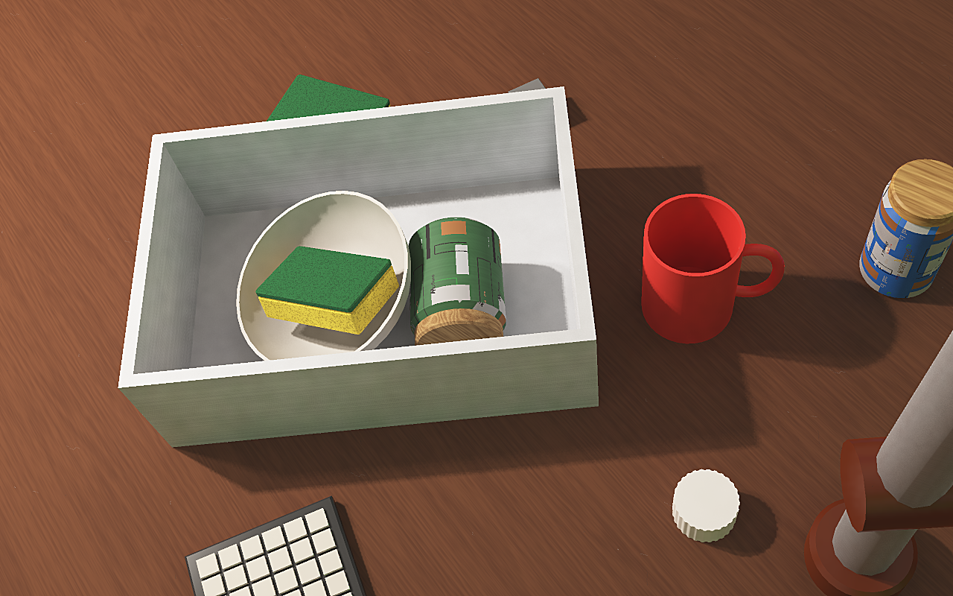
Operator: Could you estimate how far the jar at pixel <910, 230> is from the camera in millimeters? No need to be exact. Number only.
Robot: 854
Operator: The sponge at pixel <328, 289> is how far from the mug at pixel <697, 249> in millimeters? No need to be exact. Number only.
Robot: 329
Operator: What's the depth of the surface at <444, 69> in this frame in millimeters? No need to be exact. Number only.
Robot: 1143
Operator: If I'm looking through this camera, how far away is the mug at pixel <697, 249> in millimeters? No need to be exact. Number only.
Robot: 951
Operator: What is the distance between the camera and the cap at pixel <705, 505> in millimeters? No need to be exact. Number only.
Robot: 836
Operator: Report the depth value at the surface at <265, 186>. Give it in millimeters. No need to be exact. Number only.
Robot: 1037
Operator: distance from camera to the sponge at pixel <328, 289> in millimeters? No need to be exact. Number only.
Robot: 922
